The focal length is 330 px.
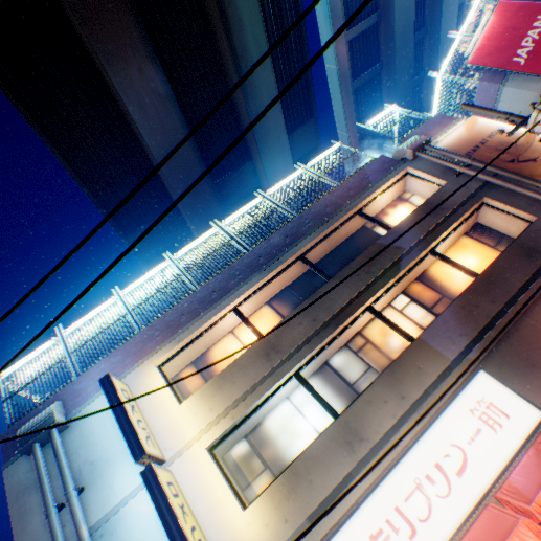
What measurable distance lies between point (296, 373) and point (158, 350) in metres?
4.23

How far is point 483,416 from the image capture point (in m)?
7.09

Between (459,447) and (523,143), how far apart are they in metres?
10.8

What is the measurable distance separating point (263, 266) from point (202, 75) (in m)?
15.4

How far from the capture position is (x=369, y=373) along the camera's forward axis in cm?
911

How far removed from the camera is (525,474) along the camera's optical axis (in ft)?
19.3

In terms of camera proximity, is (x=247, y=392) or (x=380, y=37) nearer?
(x=247, y=392)

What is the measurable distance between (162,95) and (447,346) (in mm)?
18313

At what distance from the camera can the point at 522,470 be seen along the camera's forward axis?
5.96 metres

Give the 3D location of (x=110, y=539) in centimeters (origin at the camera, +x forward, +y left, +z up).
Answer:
(718, 342, -577)

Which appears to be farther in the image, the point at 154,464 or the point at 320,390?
the point at 320,390

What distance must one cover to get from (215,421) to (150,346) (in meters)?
3.30

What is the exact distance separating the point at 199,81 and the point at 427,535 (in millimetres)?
23024

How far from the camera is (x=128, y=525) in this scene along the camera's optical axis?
23.8 feet

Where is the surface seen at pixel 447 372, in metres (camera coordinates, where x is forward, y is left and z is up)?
(7.66, -4.18, -2.39)

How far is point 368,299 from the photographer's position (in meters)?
9.40

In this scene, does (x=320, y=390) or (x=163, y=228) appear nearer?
(x=320, y=390)

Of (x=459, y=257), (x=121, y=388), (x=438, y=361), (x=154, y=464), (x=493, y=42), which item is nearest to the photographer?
(x=154, y=464)

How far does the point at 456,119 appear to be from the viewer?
13.9 metres

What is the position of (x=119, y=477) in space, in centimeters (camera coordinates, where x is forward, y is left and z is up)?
(795, 355, -491)

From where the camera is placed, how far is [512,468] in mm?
6254

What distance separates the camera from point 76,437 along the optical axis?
29.1ft

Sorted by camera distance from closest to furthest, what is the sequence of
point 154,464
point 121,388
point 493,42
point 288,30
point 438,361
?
point 288,30 → point 154,464 → point 438,361 → point 121,388 → point 493,42
